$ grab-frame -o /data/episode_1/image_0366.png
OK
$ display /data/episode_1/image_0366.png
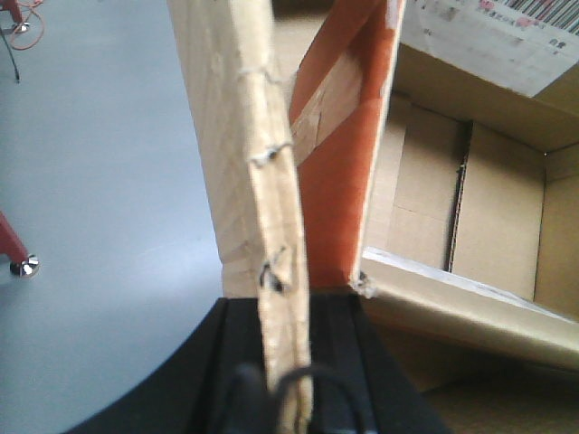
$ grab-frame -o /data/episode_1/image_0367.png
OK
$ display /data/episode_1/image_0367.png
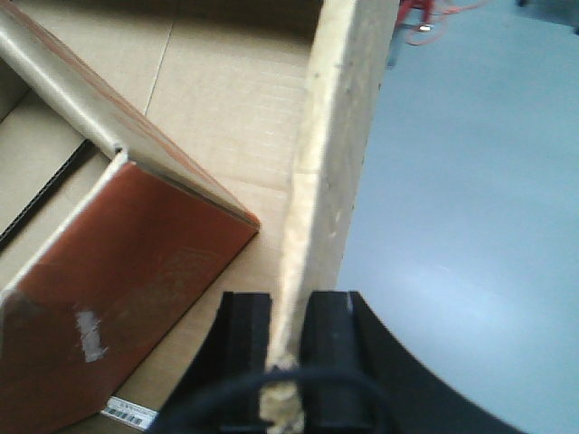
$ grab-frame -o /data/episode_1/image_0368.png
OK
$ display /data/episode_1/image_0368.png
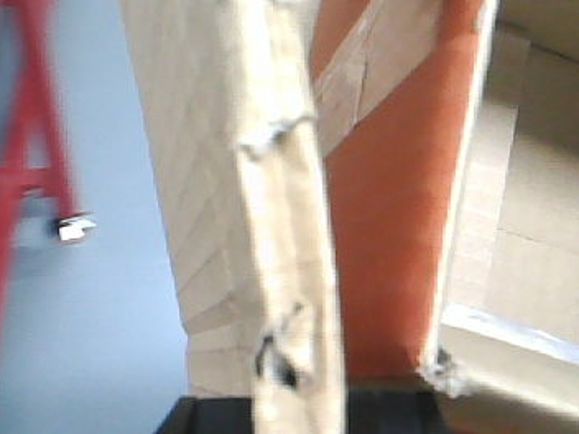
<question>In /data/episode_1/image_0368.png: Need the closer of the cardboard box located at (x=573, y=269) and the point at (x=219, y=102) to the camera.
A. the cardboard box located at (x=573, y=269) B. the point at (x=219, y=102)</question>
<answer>B</answer>
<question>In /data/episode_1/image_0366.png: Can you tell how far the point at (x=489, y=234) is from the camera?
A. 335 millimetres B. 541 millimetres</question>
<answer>A</answer>
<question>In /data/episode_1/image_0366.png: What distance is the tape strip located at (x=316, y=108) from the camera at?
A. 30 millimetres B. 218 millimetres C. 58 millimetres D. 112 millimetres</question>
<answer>B</answer>
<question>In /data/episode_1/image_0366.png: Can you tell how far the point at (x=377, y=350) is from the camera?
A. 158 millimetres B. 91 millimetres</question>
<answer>B</answer>
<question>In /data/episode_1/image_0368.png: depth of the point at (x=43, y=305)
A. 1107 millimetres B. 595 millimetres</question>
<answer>A</answer>
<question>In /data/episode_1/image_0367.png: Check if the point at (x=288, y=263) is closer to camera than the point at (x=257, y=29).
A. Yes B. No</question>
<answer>A</answer>
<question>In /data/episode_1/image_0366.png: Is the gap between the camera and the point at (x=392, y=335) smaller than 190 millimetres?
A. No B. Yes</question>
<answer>A</answer>
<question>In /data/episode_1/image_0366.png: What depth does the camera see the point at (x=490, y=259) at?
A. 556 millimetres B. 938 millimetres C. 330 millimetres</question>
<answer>C</answer>
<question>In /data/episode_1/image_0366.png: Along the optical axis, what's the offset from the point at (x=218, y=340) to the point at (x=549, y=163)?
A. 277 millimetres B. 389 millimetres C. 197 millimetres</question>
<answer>A</answer>
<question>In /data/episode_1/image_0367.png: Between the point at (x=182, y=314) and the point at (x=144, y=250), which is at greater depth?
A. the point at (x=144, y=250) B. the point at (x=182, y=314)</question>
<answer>B</answer>
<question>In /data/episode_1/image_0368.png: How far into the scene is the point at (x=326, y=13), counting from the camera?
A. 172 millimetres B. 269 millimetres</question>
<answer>B</answer>
